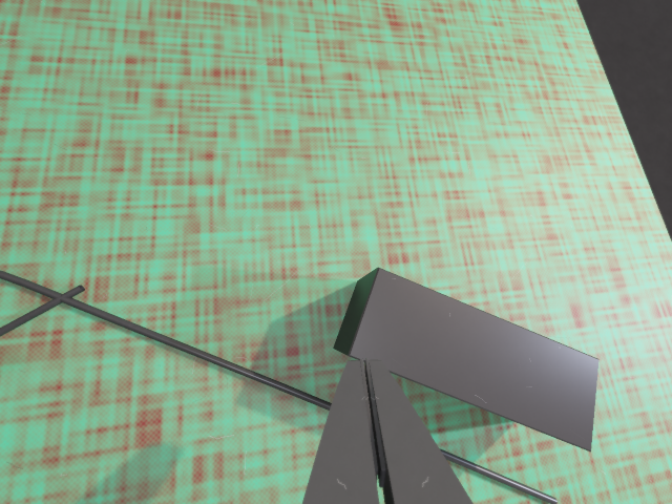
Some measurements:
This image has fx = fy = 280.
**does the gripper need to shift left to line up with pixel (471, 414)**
no

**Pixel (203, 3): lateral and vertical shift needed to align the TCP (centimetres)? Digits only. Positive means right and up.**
-10.3, 15.3

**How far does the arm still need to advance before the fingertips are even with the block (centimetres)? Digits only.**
2.3

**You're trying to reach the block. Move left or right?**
right

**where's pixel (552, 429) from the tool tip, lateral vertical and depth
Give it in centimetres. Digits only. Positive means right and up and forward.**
8.6, -4.7, 0.7

